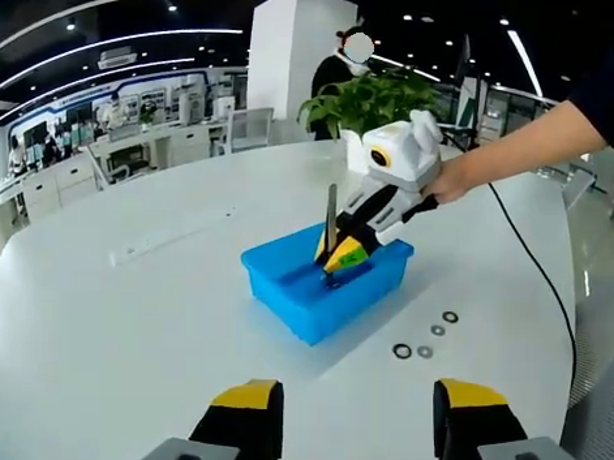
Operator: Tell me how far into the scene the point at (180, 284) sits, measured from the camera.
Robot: It's about 0.33 m away.
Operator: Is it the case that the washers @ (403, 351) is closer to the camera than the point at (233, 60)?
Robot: Yes.
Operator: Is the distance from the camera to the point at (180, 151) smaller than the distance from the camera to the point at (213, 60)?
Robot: Yes.
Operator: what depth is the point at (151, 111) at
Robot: Close to 4.42 m.
